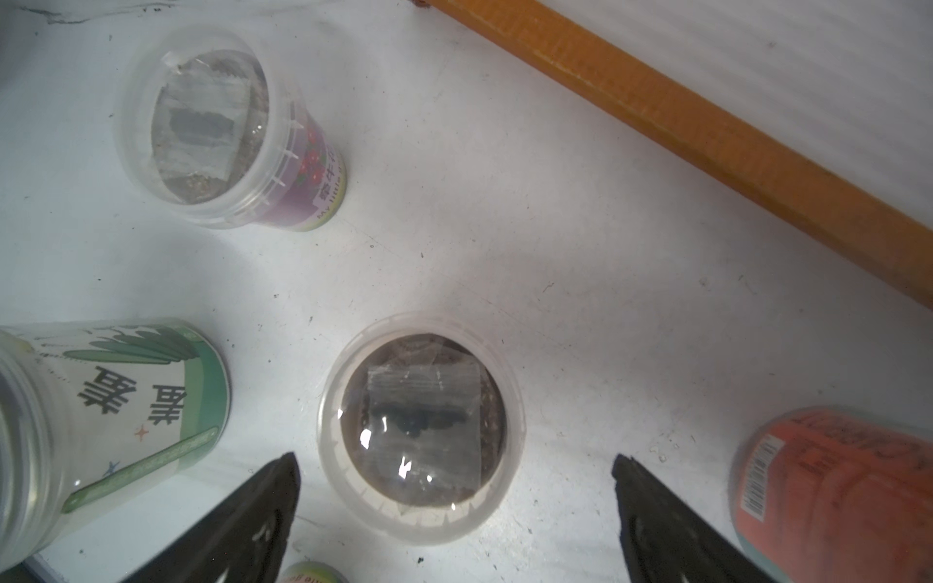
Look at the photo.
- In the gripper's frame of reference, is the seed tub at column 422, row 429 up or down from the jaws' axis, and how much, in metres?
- Just 0.002 metres up.
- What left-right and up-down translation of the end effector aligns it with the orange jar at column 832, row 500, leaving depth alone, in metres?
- I'd say 0.127 metres right and 0.020 metres down.
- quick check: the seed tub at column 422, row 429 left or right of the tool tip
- I'd say left.
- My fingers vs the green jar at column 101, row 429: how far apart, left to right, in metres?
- Close to 0.137 metres left.
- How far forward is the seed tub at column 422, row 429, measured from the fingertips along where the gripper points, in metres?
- Around 0.015 metres to go.
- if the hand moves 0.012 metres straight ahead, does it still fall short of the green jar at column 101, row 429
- yes
